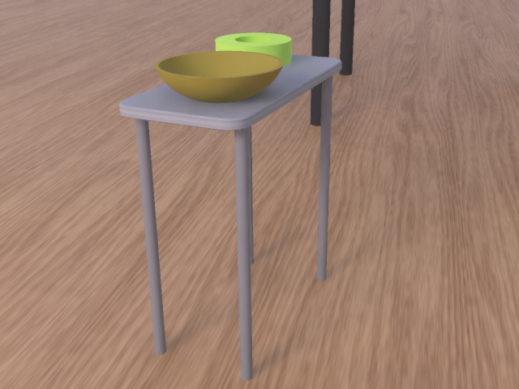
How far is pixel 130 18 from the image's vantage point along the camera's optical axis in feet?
7.444

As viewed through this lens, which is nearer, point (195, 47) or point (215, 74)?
point (215, 74)

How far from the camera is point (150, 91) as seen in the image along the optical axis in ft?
1.577

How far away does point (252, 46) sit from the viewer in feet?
1.761

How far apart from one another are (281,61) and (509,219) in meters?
0.430

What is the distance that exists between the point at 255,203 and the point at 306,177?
0.106 m

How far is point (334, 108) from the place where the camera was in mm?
1211

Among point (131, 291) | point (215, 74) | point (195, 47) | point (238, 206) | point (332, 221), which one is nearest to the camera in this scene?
point (238, 206)

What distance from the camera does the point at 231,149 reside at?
100.7 cm

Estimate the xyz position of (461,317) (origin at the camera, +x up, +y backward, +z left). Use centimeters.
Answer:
(-10.8, -58.7, -17.7)

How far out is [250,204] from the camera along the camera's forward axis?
25.69 inches

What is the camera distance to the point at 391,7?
2443mm

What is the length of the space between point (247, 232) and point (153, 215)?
78mm

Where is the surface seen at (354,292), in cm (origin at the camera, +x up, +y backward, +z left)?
(-9.2, -62.7, -9.0)

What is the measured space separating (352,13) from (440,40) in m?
0.524

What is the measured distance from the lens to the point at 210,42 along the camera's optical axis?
183.1 centimetres

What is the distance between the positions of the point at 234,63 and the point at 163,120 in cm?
9.0

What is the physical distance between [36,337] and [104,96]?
0.809 m

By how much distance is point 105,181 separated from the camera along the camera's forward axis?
0.891m

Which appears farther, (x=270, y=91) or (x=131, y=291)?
(x=131, y=291)

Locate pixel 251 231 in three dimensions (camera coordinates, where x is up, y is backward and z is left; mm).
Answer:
(-37, -664, 8)

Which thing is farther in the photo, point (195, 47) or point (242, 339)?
point (195, 47)

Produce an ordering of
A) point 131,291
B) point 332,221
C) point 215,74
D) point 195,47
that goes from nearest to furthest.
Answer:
point 215,74, point 131,291, point 332,221, point 195,47
